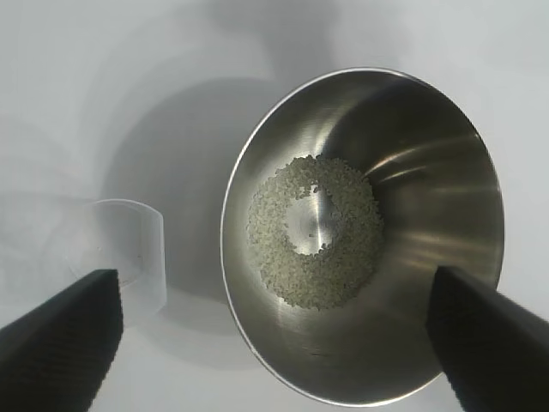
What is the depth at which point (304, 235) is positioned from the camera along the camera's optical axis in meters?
0.364

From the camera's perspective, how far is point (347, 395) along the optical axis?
0.265 meters

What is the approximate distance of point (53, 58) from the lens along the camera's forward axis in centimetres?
30.2

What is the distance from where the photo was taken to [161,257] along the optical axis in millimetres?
328

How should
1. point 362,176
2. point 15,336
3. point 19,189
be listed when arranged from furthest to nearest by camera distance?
1. point 362,176
2. point 19,189
3. point 15,336

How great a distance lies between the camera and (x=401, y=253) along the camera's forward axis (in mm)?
360

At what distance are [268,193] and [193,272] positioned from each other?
0.084m

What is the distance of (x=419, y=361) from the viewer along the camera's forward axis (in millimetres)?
290

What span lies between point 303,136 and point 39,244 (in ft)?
0.663

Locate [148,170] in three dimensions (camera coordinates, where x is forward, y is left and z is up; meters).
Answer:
(0.326, 0.096, 0.018)

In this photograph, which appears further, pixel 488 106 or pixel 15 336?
pixel 488 106

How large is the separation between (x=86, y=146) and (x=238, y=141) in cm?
11.0

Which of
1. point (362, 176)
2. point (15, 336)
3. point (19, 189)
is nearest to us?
point (15, 336)

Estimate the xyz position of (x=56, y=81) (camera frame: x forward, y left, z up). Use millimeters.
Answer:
(302, 152, 77)

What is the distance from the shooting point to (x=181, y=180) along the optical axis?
1.099 feet

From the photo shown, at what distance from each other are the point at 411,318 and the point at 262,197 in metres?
0.144

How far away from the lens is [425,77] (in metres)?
0.415

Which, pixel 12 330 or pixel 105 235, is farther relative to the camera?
pixel 105 235

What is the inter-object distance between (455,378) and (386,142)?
254 mm

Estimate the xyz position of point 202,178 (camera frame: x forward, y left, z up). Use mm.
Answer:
(341, 60, 13)

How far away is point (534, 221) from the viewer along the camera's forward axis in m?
0.466

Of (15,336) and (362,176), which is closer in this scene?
(15,336)

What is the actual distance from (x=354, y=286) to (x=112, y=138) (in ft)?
0.721
